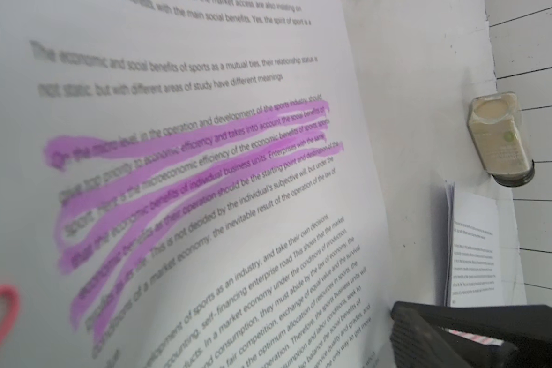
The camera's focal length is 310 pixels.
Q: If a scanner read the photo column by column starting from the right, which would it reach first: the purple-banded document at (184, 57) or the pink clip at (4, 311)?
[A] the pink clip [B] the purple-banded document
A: B
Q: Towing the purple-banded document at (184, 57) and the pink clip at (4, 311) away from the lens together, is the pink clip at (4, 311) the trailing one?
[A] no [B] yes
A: B
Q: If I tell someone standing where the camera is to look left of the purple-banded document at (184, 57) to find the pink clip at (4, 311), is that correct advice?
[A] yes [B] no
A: A
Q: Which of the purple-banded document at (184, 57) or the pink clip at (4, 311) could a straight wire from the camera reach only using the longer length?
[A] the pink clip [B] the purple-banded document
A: B
